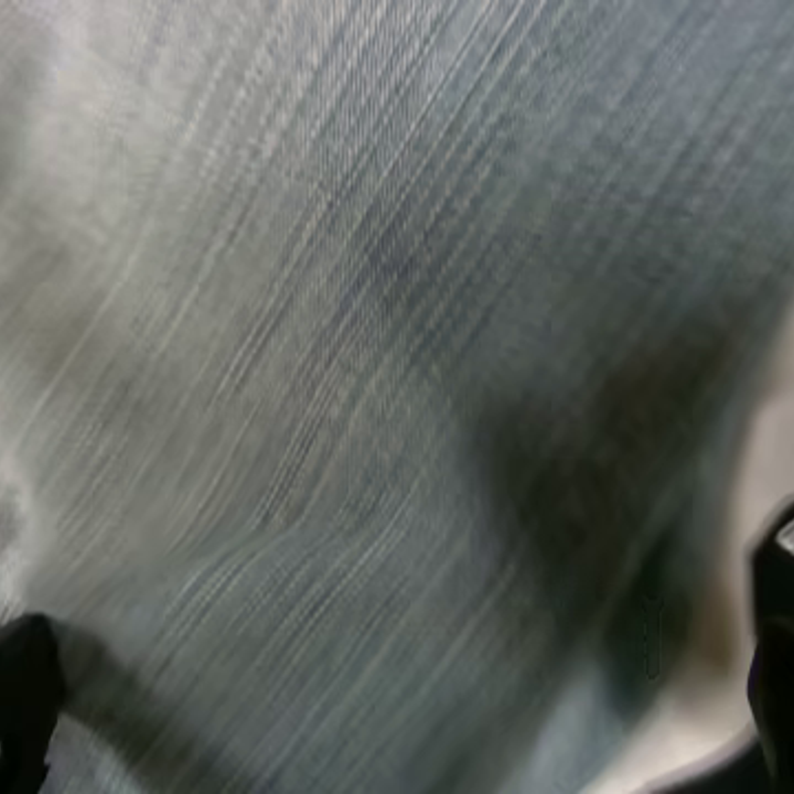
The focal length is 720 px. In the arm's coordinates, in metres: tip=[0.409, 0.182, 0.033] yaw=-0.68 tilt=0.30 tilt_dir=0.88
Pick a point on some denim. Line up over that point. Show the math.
Denim: pixel (245, 305)
Going straight down, the gripper lands at: (405, 649)
Error right in the picture ≈ -0.019 m
Error up in the picture ≈ 0.045 m
Picture right, in the arm's axes = (cos(yaw), sin(yaw)) = (cos(-0.68), sin(-0.68)) = (0.778, -0.629)
Picture up, in the arm's axes = (-sin(yaw), cos(yaw)) = (0.629, 0.778)
Move = error right × picture right + error up × picture up = -0.019 × (0.778, -0.629) + 0.045 × (0.629, 0.778) = (0.014, 0.047) m
New position = tip + move = (0.409, 0.182) + (0.014, 0.047) = (0.423, 0.229) m
Length of the move = √(0.014² + 0.047²) = 0.049 m
Lined up already (within 0.02 m)? 0.049 ≥ 0.02, so no
